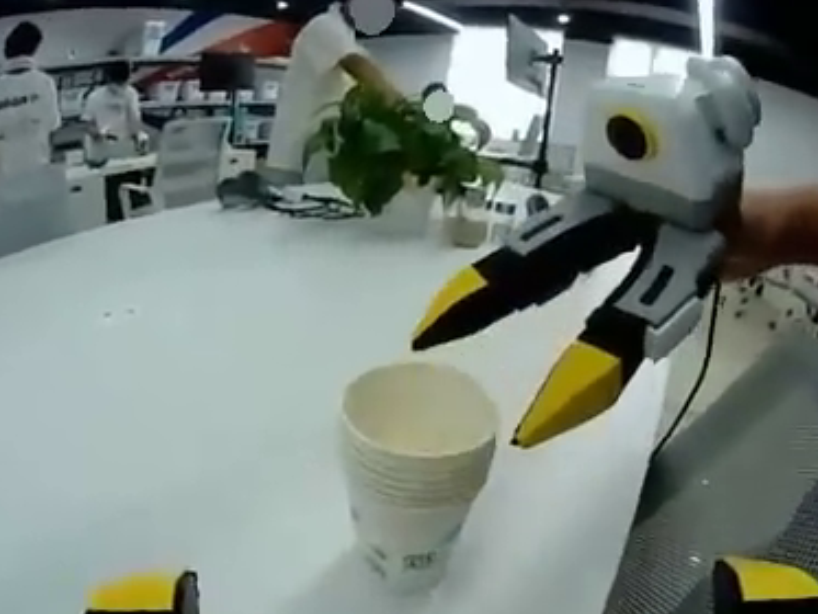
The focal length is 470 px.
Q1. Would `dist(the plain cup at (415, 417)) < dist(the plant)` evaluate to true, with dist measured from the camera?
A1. yes

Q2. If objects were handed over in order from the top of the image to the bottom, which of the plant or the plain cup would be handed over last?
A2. the plain cup

